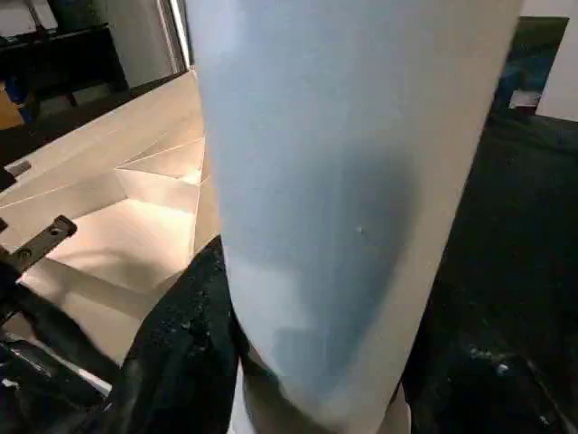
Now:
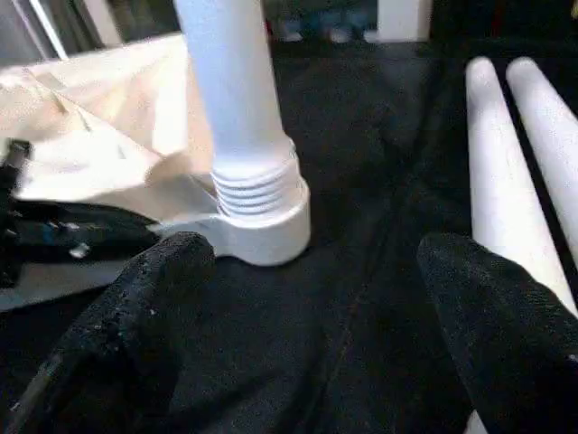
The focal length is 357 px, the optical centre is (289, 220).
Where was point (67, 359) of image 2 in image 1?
on the gripper
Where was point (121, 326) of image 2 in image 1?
on the gripper
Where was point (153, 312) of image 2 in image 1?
on the gripper
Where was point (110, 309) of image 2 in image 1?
on the gripper
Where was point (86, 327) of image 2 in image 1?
on the gripper
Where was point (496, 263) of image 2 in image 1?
on the gripper
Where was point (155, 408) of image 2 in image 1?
on the gripper
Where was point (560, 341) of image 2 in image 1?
on the gripper
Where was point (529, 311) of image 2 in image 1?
on the gripper
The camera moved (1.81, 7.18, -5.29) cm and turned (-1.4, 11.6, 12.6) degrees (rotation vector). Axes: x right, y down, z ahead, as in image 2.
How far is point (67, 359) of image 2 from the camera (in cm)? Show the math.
In image 1: it moves with the camera, so can't triangulate
Depth ≈ 5.7 cm
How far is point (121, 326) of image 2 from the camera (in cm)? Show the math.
In image 1: it moves with the camera, so can't triangulate
Depth ≈ 6.5 cm
